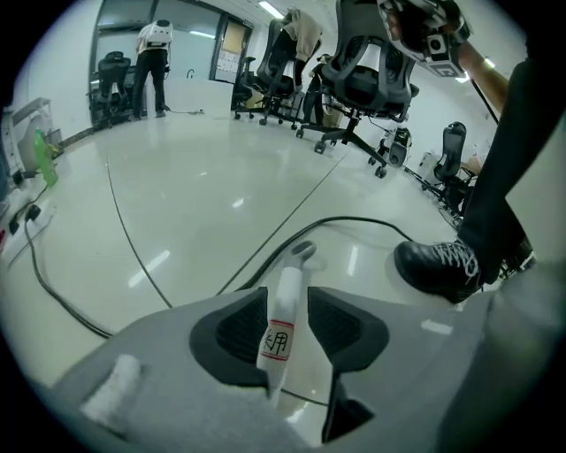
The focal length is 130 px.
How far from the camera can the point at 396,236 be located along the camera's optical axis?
0.272 metres

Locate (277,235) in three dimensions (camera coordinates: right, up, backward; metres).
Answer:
(-0.012, -0.021, -0.198)

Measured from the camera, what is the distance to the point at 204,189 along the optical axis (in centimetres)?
23.6

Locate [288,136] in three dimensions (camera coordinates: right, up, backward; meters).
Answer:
(0.021, 0.560, -0.785)

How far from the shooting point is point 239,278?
0.141 m

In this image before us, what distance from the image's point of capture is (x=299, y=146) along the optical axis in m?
0.634

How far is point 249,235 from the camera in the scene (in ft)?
0.613

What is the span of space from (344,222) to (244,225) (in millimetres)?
193

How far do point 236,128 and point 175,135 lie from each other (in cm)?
36.7

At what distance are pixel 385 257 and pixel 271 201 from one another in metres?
0.245

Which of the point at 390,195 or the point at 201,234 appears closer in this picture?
the point at 201,234

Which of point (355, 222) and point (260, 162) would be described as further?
point (260, 162)

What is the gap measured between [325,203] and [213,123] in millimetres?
1022

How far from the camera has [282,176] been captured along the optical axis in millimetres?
338

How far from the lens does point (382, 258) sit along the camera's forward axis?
21.2 cm

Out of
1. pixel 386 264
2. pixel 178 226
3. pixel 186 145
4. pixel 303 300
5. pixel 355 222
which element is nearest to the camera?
pixel 303 300

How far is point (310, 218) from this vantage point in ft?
0.797
